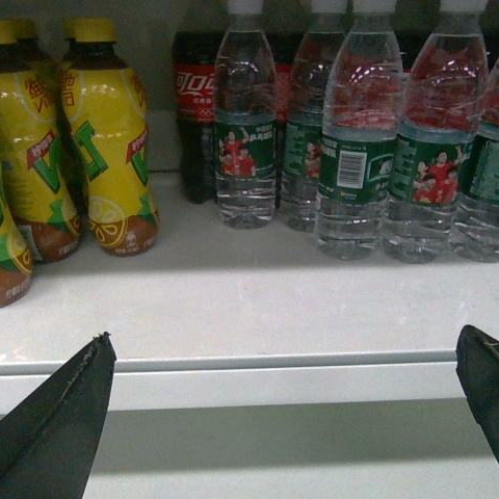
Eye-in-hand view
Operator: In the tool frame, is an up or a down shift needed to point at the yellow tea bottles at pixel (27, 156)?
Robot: In the gripper frame, pointing straight at the yellow tea bottles at pixel (27, 156) requires the gripper to move down.
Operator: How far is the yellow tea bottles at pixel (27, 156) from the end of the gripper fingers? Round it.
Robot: From the end effector fingertips to the yellow tea bottles at pixel (27, 156) it is 13 in.
